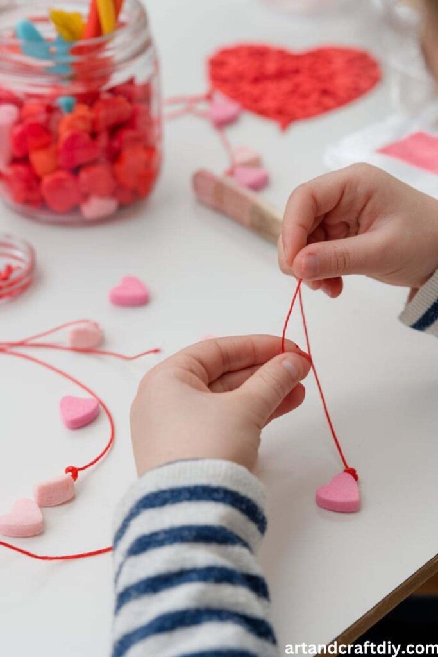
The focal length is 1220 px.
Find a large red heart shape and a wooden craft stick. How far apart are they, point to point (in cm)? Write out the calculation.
Large red heart shape: pixel (292, 79), depth ≈ 70.7 cm
Wooden craft stick: pixel (237, 203), depth ≈ 59.0 cm
Gap across the image ≈ 9.0 cm
Depth gap = 70.7 - 59.0 = 11.7 cm
Distance = √(gap across the image² + depth gap²) = √(9.0² + 11.7²) = 14.8 cm
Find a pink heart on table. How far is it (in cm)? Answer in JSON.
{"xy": [339, 494], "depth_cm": 44.9}
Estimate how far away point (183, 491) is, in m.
0.408
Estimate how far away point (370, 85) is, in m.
0.705
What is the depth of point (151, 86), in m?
0.594
